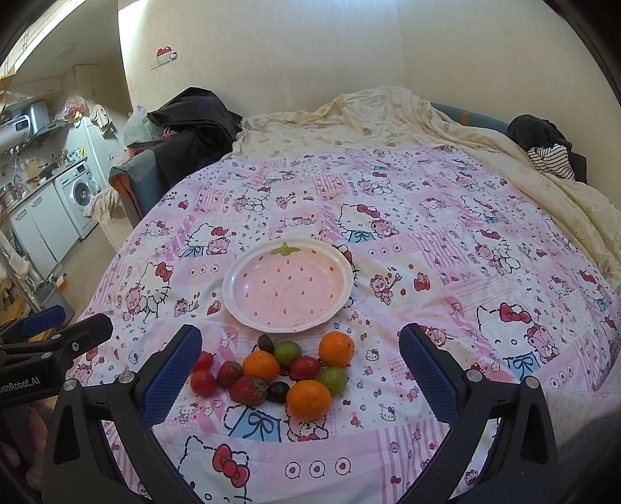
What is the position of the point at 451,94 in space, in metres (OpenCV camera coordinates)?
(0.907, -0.982, 0.966)

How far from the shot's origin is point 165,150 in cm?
67.0

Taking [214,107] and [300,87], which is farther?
[300,87]

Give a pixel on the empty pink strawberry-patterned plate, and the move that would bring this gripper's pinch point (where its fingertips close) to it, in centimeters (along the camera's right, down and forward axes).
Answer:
(289, 286), offset (-2.0, 1.0, 25.3)

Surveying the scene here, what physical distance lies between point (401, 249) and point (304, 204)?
0.268 metres

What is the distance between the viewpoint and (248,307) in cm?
35.1

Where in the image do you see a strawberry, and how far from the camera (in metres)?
(248,389), 0.213 metres

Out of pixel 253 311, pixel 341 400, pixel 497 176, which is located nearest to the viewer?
pixel 341 400

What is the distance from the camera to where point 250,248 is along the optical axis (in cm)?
44.5

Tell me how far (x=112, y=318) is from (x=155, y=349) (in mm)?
125

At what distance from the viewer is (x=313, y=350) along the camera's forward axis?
28.4 centimetres

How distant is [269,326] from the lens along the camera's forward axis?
31.3 cm

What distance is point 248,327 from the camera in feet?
1.051

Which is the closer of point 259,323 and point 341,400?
point 341,400

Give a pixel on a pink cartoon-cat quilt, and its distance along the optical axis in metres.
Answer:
(446, 240), 0.380 metres

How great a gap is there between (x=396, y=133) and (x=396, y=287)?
3.509ft

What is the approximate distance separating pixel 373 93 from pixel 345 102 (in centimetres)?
22.8

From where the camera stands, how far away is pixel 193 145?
3.080 ft

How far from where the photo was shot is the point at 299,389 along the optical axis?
0.207m

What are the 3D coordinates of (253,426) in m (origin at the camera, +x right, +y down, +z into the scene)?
(-0.048, 0.172, 0.197)

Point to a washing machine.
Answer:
(79, 194)
